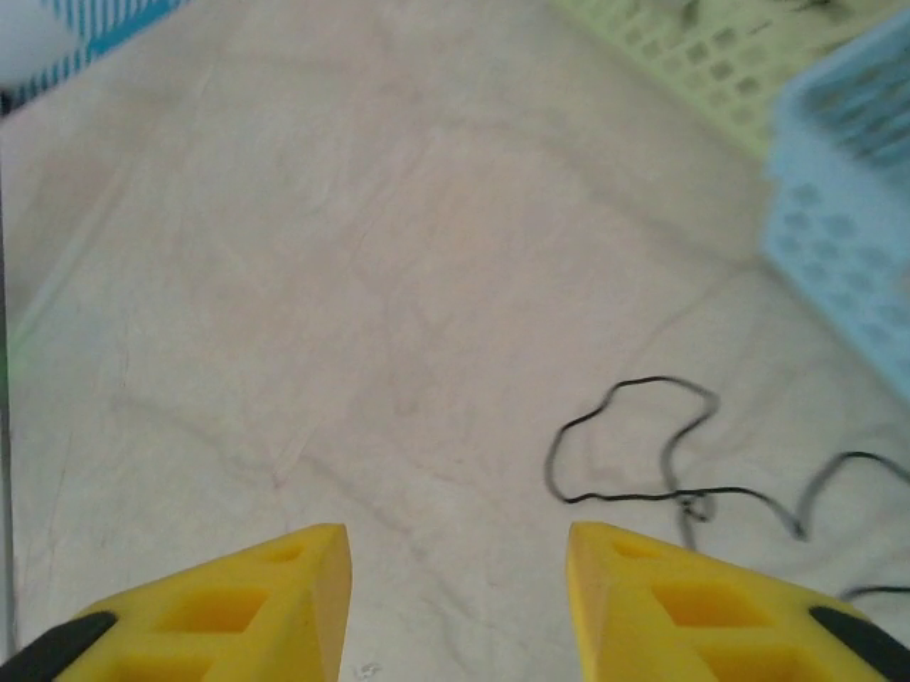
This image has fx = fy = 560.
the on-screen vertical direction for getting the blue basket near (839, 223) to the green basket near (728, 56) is up
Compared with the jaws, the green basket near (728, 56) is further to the right in the image.
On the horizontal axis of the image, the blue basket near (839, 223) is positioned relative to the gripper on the right.
